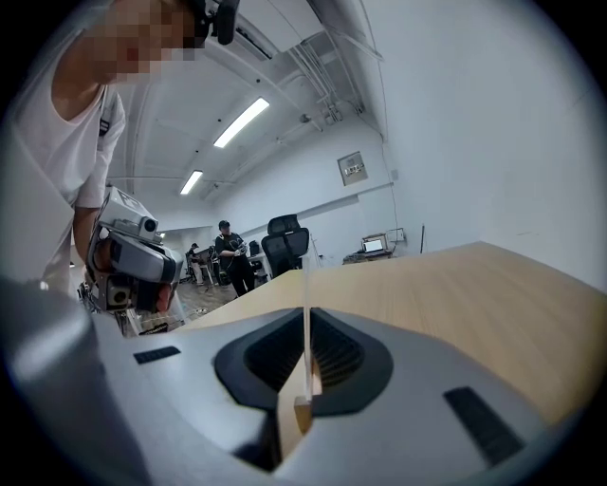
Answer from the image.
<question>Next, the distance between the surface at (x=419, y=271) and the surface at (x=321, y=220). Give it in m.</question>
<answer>2.58</answer>
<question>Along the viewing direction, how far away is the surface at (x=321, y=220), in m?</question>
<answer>2.91</answer>
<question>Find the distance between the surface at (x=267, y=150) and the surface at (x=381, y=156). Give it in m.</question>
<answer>2.40</answer>
